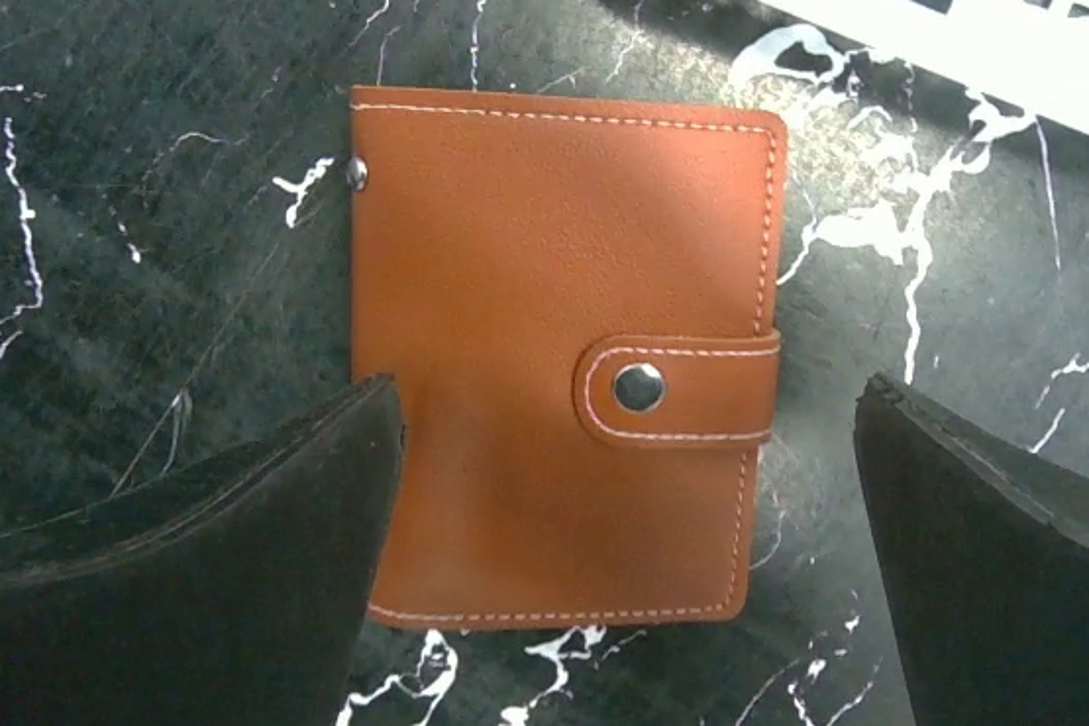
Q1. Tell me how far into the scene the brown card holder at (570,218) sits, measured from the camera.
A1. Approximately 157 millimetres.

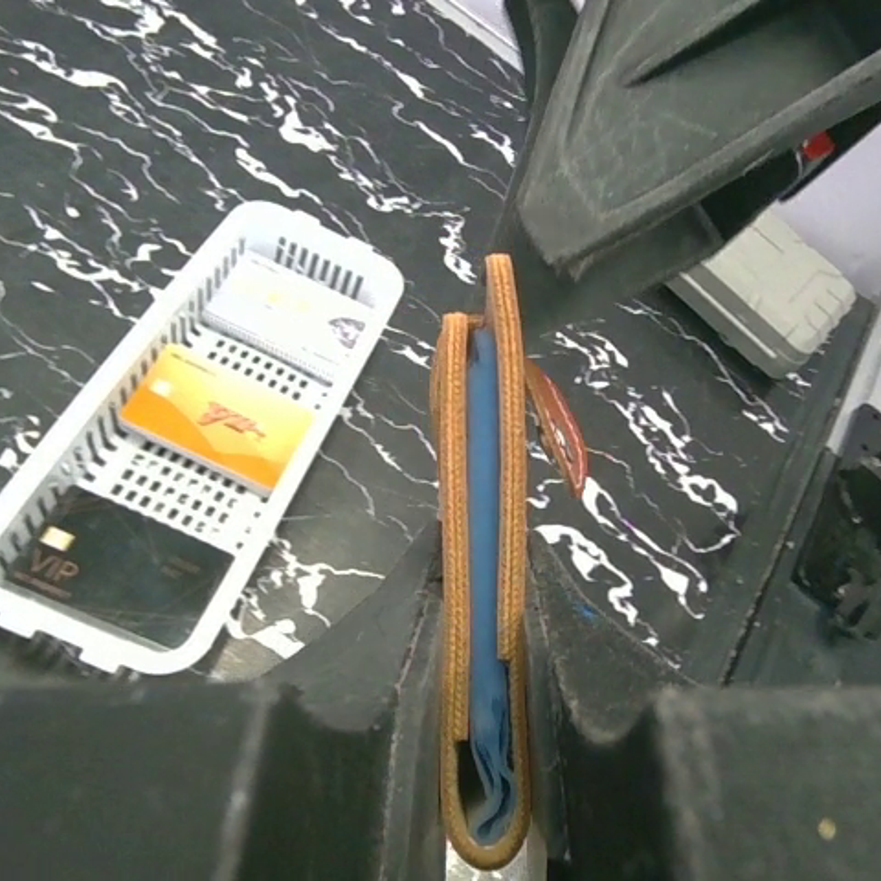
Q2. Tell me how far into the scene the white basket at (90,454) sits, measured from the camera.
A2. Approximately 385 millimetres.

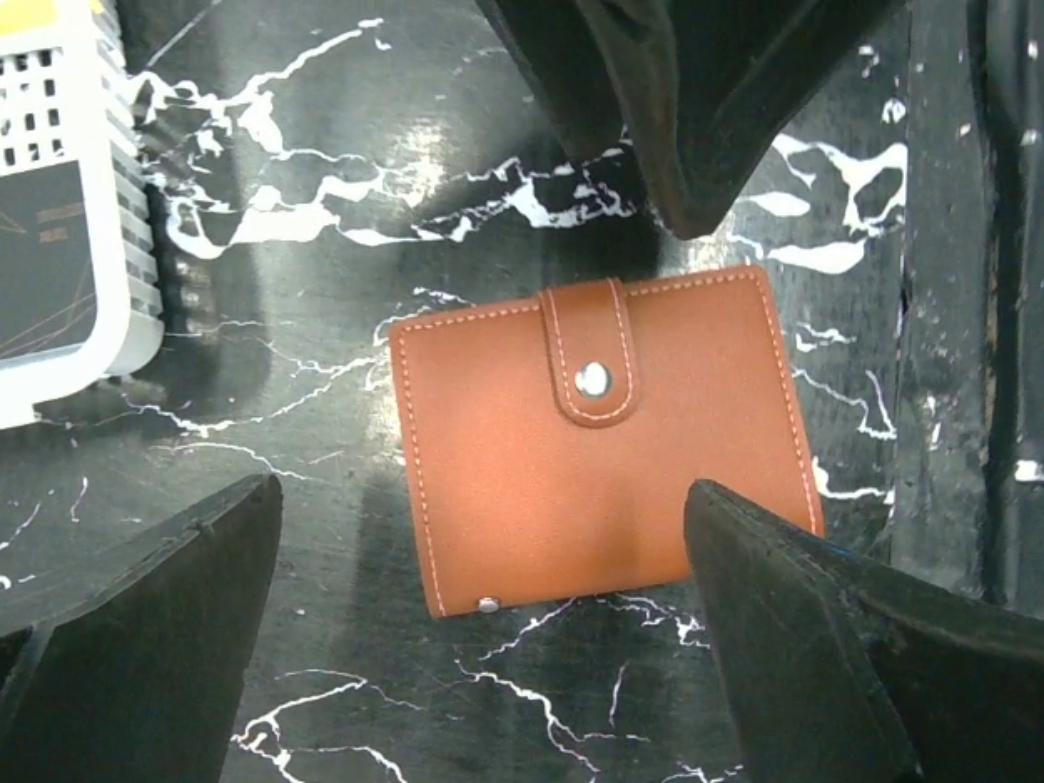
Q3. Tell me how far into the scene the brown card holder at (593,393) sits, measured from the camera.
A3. Approximately 188 millimetres.

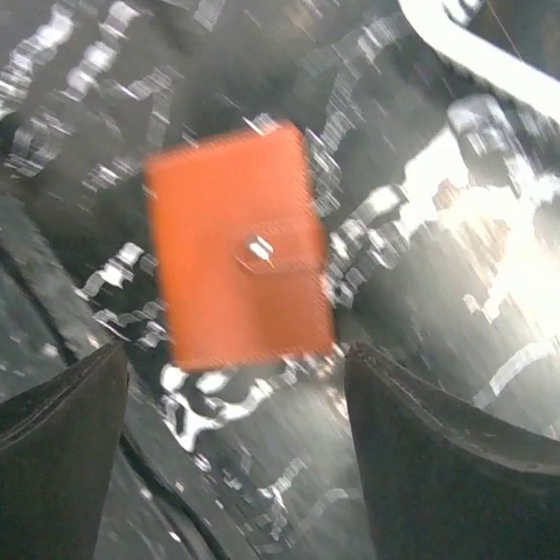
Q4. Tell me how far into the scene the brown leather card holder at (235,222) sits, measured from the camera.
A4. Approximately 235 millimetres.

